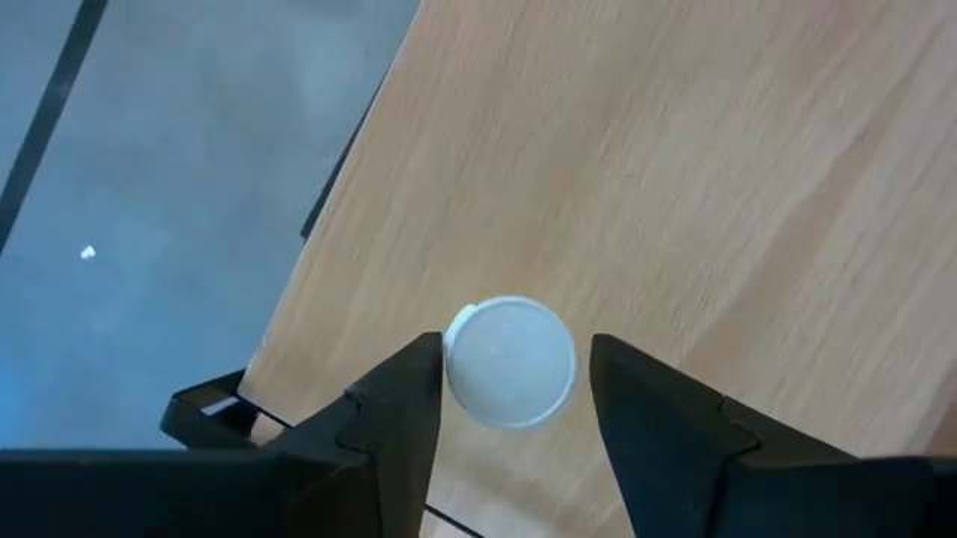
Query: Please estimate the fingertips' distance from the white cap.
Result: 1.5 centimeters.
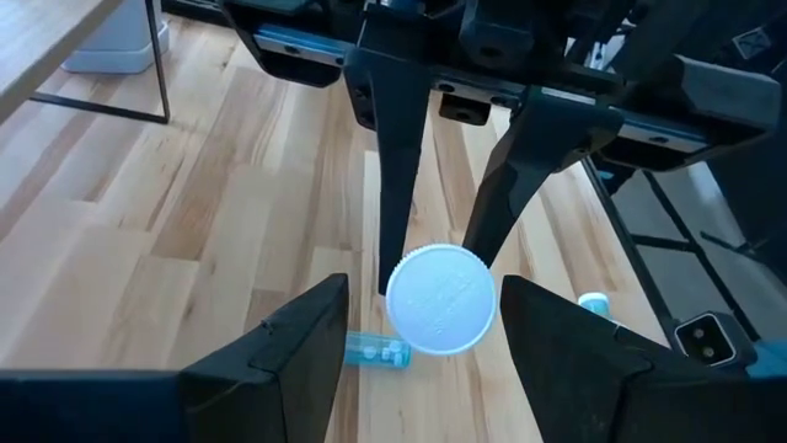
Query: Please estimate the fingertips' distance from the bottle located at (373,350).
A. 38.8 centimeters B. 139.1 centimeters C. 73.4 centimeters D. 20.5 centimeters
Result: D
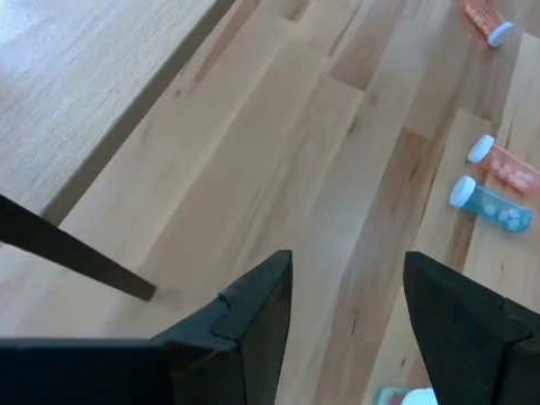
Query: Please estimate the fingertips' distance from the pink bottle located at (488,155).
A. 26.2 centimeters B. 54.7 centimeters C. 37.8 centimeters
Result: A
